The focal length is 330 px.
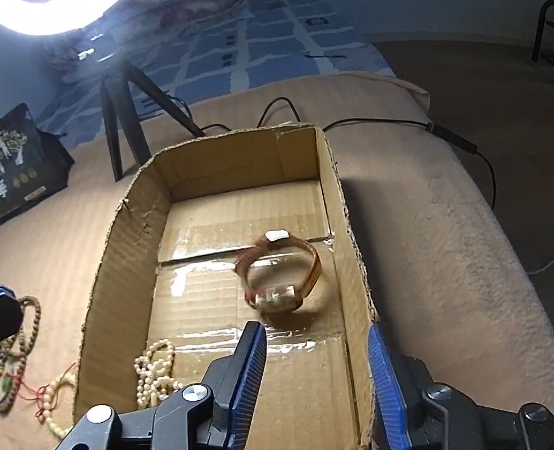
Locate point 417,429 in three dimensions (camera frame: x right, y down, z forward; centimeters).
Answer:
(3.1, 4.6, 5.9)

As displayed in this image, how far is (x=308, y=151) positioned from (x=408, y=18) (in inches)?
58.28

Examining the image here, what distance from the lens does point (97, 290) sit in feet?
0.674

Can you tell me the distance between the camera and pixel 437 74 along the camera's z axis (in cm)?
109.3

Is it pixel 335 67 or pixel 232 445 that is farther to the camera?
pixel 335 67

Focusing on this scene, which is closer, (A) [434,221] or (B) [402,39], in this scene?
(A) [434,221]

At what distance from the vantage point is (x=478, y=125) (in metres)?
0.846

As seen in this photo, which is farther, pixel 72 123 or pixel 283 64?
pixel 72 123

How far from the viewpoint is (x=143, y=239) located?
0.272 metres

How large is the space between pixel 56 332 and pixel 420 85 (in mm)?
1238

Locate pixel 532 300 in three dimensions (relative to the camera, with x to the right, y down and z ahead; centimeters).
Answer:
(19.8, 5.8, 19.6)

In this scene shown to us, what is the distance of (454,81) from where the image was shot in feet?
3.415

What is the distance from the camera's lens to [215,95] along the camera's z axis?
0.522m

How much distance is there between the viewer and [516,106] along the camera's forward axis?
0.891 m

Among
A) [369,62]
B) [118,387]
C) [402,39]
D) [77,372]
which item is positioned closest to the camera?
[77,372]

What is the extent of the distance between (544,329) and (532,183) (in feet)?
2.270

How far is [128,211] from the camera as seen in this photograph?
0.862 ft

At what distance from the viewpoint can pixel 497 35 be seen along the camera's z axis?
1256 millimetres

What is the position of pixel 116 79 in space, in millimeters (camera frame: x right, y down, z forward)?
(-167, -149, 286)

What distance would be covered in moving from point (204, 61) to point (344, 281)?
65.6 cm

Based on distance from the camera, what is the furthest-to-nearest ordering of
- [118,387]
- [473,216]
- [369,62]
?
[369,62], [473,216], [118,387]

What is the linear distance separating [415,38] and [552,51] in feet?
2.752

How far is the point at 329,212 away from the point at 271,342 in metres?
0.113
